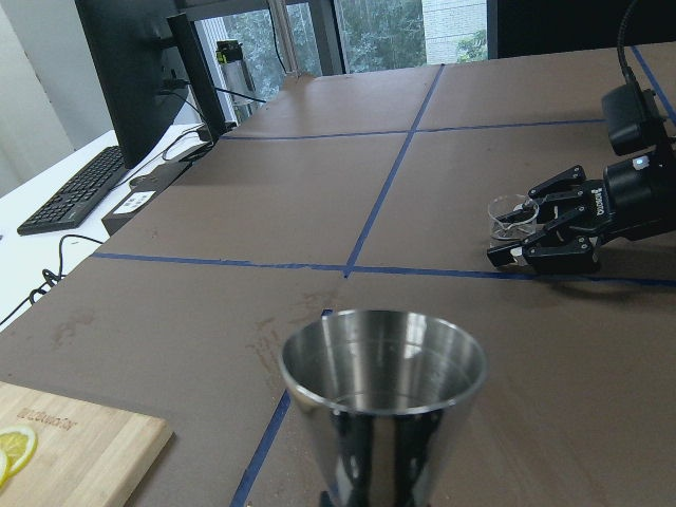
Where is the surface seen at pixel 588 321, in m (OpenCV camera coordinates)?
(0.223, 0.058, 0.437)

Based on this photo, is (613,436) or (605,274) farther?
(605,274)

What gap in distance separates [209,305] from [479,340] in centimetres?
29.9

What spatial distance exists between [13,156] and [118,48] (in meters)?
1.82

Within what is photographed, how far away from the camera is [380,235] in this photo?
0.62 meters

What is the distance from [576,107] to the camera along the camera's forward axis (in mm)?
823

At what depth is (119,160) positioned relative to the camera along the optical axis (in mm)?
1285

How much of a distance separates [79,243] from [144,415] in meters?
0.67

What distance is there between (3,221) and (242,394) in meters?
1.01

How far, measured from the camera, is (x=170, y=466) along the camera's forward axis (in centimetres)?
39.6

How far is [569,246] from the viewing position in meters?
0.46

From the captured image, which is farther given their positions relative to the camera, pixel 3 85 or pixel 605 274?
pixel 3 85

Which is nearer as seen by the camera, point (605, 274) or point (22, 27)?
point (605, 274)

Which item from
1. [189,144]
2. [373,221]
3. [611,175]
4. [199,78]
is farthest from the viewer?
[189,144]

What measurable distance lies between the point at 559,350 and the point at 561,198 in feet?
0.52

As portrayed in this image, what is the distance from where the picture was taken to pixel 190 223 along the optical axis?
73.8cm

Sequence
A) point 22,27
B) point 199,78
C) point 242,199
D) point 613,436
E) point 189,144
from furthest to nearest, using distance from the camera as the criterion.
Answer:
1. point 22,27
2. point 189,144
3. point 199,78
4. point 242,199
5. point 613,436

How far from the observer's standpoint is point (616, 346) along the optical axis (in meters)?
0.41

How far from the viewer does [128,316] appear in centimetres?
57.3

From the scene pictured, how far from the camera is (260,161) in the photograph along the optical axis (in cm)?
88.4

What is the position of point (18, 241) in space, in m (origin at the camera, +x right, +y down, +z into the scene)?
(-0.680, -0.032, 1.039)

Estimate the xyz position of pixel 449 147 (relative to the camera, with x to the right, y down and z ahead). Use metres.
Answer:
(0.177, -0.174, 0.784)

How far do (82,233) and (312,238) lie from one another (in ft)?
2.02
